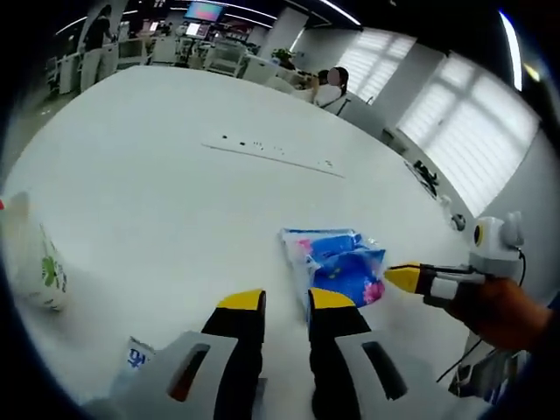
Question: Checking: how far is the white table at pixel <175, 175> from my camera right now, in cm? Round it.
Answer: 20

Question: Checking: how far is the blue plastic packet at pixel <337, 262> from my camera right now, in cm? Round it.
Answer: 19

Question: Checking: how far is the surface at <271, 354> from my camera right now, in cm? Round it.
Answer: 12

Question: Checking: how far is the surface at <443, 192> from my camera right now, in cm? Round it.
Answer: 164

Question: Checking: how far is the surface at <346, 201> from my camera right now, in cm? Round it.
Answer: 33

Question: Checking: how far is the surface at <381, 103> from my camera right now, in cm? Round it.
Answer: 244

